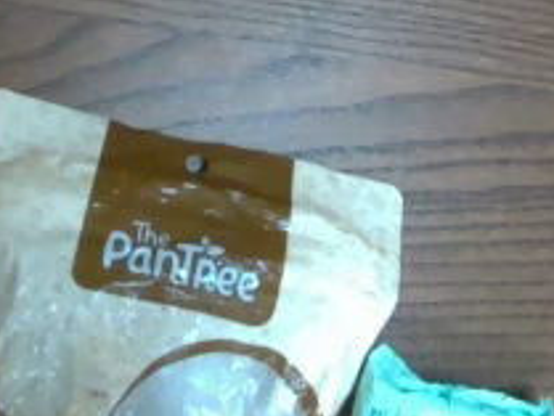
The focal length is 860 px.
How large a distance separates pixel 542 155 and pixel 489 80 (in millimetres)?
36

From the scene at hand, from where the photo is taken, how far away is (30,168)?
288 millimetres

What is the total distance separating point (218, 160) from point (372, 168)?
2.39 inches

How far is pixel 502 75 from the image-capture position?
341mm

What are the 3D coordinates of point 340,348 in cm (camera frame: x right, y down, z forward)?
(2.2, 5.0, 30.6)

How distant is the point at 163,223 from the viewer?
11.35 inches

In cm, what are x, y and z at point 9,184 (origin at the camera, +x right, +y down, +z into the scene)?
(-9.0, -0.8, 28.3)

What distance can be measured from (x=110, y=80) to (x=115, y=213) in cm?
5.2

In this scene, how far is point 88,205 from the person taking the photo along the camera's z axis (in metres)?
0.285

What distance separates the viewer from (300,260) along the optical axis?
30.0cm

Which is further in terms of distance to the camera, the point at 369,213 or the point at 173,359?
the point at 369,213

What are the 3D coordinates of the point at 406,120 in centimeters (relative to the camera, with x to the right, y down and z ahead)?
(4.9, -3.3, 33.2)

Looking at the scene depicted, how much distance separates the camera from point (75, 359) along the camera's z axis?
272 mm

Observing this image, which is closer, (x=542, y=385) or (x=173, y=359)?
(x=173, y=359)

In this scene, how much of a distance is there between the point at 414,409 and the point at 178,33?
15.8cm

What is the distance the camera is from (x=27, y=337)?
269mm

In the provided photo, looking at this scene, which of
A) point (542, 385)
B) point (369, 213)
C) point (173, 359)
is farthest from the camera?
point (542, 385)

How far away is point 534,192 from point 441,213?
4.0cm

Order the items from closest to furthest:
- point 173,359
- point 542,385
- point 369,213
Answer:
1. point 173,359
2. point 369,213
3. point 542,385

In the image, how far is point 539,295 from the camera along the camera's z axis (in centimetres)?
34.6

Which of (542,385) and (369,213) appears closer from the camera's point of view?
(369,213)

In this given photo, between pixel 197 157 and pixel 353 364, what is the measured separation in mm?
92

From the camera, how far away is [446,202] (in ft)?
1.104
